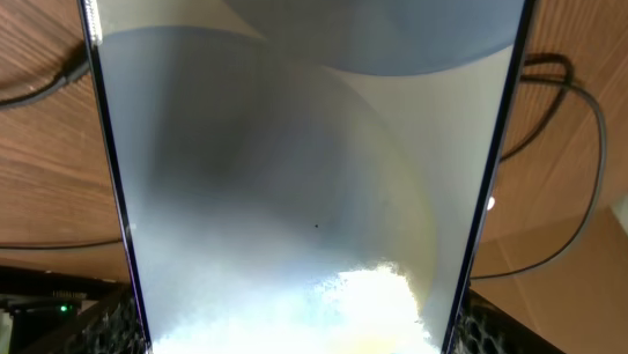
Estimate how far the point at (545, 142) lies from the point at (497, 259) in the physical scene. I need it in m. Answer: Around 0.454 meters
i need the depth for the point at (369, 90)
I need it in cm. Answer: Around 6.9 centimeters
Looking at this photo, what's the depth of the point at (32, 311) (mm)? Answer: Around 396 millimeters
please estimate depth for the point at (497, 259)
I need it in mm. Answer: Around 774 millimeters
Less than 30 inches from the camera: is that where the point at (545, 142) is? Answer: Yes
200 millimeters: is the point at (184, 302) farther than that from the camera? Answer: No
